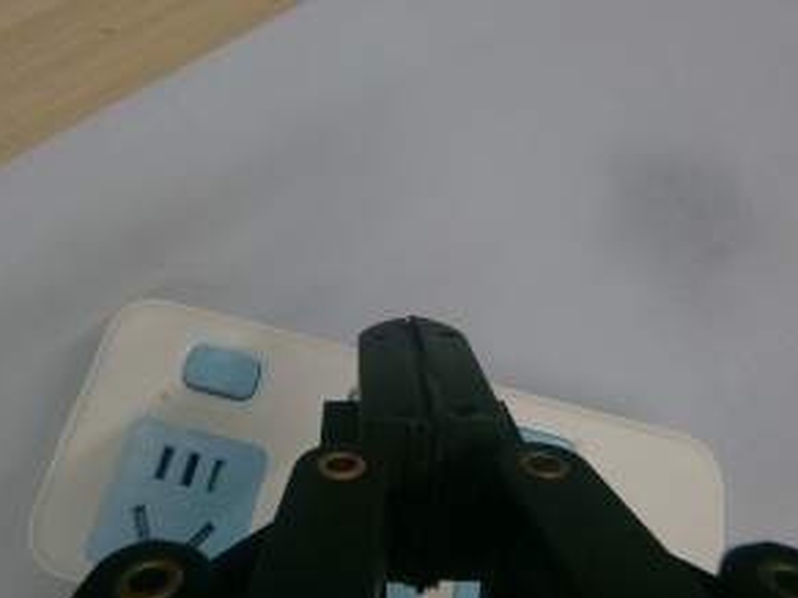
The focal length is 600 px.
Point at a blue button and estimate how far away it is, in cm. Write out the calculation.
Location: (223, 371)
Edge pixels: (185, 362), (257, 380)
Apparent span = sqrt((257 - 185)^2 + (380 - 362)^2) = 74 px
Real span: about 1.9 cm
Distance = focal length * real span / apparent span = 600 * 1.9 / 74 = 15.4 cm
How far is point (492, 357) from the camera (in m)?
0.19
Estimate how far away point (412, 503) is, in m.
0.08
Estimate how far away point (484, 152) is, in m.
0.22
